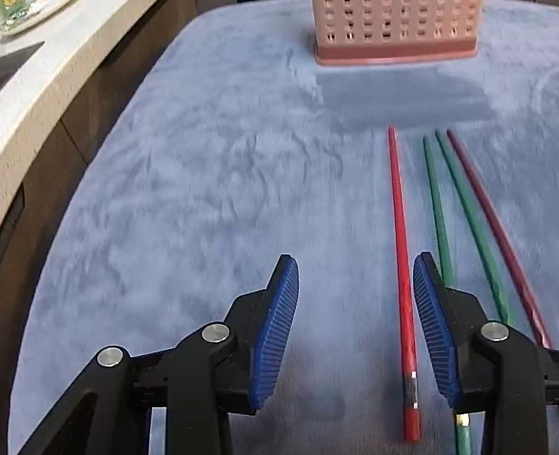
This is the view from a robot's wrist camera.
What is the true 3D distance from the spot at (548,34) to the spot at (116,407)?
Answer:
56 centimetres
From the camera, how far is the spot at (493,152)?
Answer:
26 centimetres
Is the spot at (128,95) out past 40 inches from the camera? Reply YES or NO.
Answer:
NO
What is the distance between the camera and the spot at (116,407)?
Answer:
6 centimetres
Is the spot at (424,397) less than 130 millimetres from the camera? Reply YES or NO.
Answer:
NO
